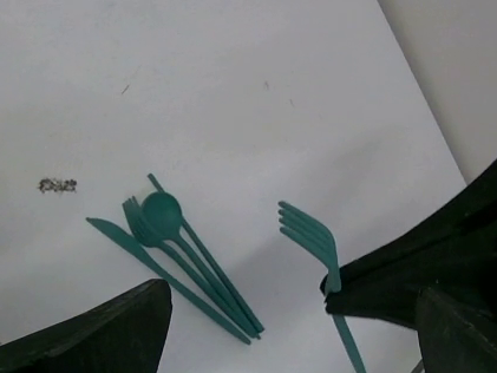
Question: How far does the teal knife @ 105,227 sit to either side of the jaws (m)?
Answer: left 0.171 m

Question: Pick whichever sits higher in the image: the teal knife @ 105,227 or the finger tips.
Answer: the teal knife @ 105,227

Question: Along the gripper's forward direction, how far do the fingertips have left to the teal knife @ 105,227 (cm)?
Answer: 17.9 cm

